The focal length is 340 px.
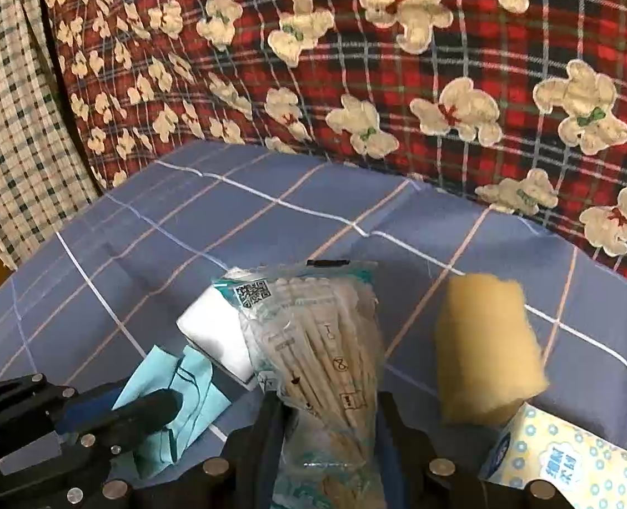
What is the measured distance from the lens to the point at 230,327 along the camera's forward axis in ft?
0.595

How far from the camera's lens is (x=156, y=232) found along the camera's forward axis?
0.324 meters

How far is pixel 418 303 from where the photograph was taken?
21.5 centimetres

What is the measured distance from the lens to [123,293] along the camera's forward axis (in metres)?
0.263

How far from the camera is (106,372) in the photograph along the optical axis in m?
0.204

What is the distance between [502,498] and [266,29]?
37.7 cm

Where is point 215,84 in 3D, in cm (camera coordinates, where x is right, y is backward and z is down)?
(-12.9, -40.2, -23.1)

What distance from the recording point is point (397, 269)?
24.0 cm

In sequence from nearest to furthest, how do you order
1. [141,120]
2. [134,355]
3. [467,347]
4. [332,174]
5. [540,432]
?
[540,432] < [467,347] < [134,355] < [332,174] < [141,120]

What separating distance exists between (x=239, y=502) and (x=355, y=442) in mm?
45

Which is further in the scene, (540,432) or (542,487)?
(540,432)

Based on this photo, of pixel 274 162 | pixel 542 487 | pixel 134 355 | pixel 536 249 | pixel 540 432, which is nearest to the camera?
pixel 542 487

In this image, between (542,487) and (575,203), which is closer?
(542,487)

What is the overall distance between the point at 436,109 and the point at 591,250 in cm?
18.5

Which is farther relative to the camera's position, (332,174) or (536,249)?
(332,174)

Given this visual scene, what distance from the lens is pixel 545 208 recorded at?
24.6 cm

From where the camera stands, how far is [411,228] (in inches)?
10.75

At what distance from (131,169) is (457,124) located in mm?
730

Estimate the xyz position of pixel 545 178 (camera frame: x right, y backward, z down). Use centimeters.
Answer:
(18.5, -22.7, -7.1)

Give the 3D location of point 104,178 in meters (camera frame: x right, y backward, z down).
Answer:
(-0.544, -0.765, -0.223)

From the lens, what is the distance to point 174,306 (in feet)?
0.794

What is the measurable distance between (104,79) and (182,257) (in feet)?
1.939

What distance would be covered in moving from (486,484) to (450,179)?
277 millimetres
